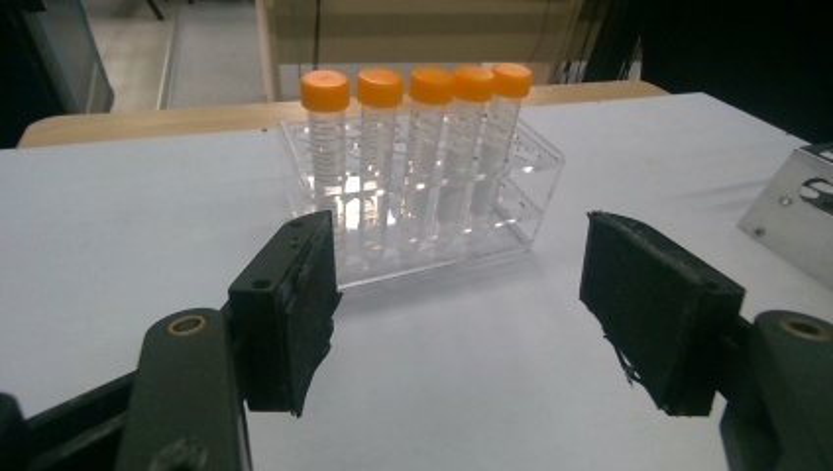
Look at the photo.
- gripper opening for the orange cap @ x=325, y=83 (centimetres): 2.0
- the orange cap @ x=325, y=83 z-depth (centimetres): 18.2
